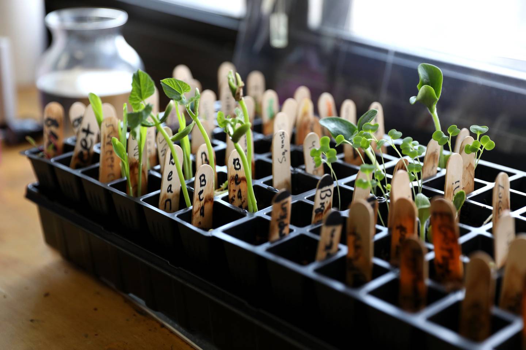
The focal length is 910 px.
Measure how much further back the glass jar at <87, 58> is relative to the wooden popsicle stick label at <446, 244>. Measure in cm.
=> ~28.7 centimetres.
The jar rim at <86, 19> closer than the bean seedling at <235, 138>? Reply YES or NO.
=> NO.
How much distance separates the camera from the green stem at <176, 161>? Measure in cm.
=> ~44.2 centimetres.
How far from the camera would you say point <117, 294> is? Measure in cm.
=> ~48.1 centimetres.
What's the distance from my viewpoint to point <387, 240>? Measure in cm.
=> ~40.4 centimetres.
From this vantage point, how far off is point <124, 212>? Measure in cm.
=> ~45.8 centimetres.
